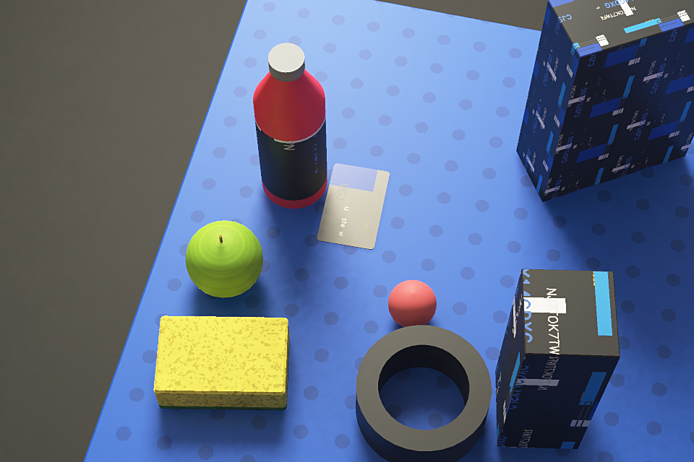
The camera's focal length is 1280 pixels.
Q1. The spot at pixel (414, 159) — depth in m? No need to be exact. Digits only.
A1. 1.23

Q2. What distance separates the ball at pixel (412, 303) from the camera in m? No need to be exact. Digits only.
A2. 1.11

Q3. How far does the ball at pixel (412, 303) sit from the bottle at pixel (290, 130) in m? No need to be exact. Digits only.
A3. 0.18

Q4. How far does the spot at pixel (4, 54) lie from the point of view of this shot in m? No need to be exact. Digits only.
A4. 2.06

